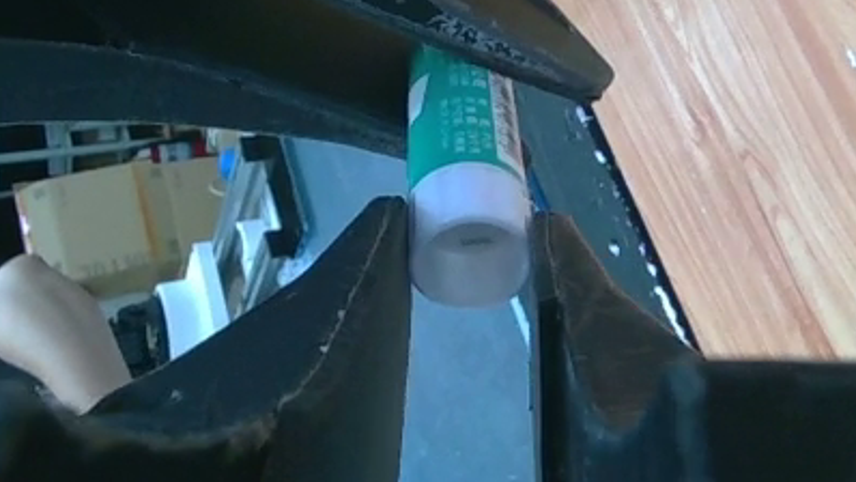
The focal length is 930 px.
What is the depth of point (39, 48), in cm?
13.5
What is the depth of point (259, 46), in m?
0.16
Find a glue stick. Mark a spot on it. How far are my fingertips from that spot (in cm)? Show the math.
Where the fingertips would meet: pixel (471, 227), depth ≈ 14.9 cm
Glue stick: pixel (469, 196), depth ≈ 13.6 cm
Forward = object depth − fingertip depth = 13.6 − 14.9 = -1.3 cm
Right of the fingertips ≈ 0.0 cm
Down from the fingertips ≈ -0.6 cm
Distance = √(forward² + right² + down²) = √((-1.3)² + 0.0² + (-0.6)²) = 1.4 cm
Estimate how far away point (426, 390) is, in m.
0.65
